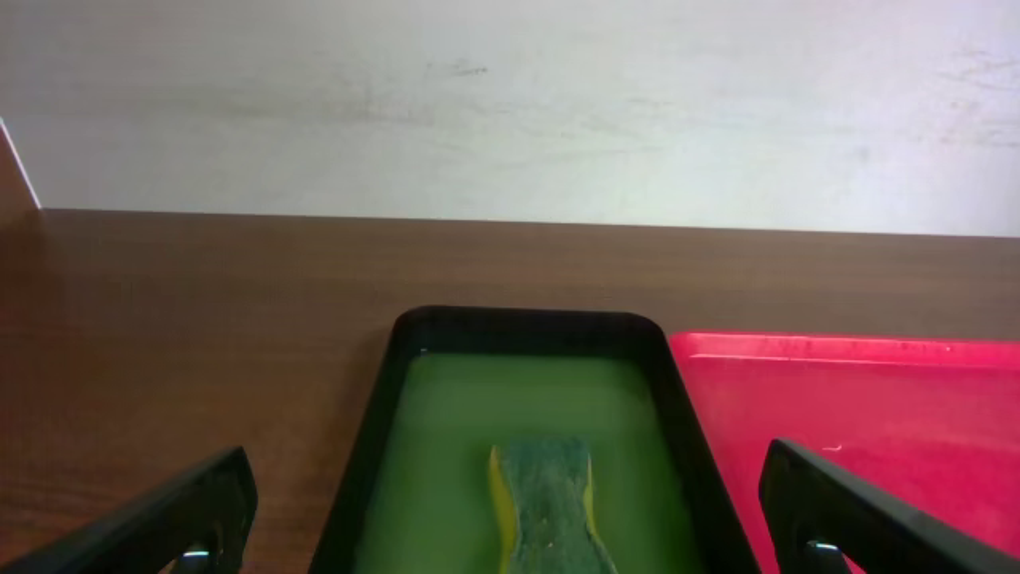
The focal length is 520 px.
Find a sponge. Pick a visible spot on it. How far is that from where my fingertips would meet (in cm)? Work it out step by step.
Where the fingertips would meet: pixel (507, 471), depth ~ 9.5 cm
Sponge: pixel (544, 495), depth ~ 25.4 cm
Ahead = object depth - fingertip depth = 25.4 - 9.5 = 15.9 cm
Right of the fingertips ~ 1.7 cm
Down from the fingertips ~ 6.8 cm
Total distance = sqrt(ahead**2 + right**2 + down**2) = sqrt(15.9**2 + 1.7**2 + 6.8**2) = 17.4 cm
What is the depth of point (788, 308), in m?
0.474
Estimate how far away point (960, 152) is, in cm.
58.9
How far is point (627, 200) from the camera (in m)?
0.618
